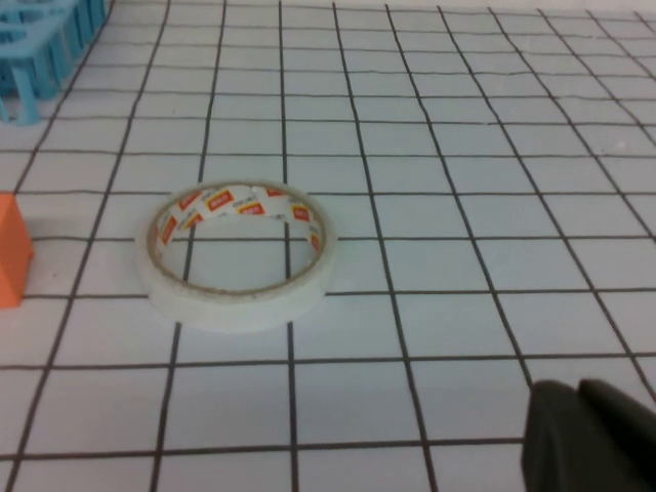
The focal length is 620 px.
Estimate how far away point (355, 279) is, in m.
0.304
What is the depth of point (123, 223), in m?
0.325
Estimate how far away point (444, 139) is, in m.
0.409
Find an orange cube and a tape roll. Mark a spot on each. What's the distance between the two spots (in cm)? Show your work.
Orange cube: at (16, 250), depth ≈ 27.6 cm
Tape roll: at (206, 308), depth ≈ 26.4 cm
Difference in the image plane ≈ 8.9 cm
Depth difference = 27.6 − 26.4 = 1.2 cm
Straight-line distance = √(difference in the image plane² + depth difference²) = √(8.9² + 1.2²) = 9.0 cm
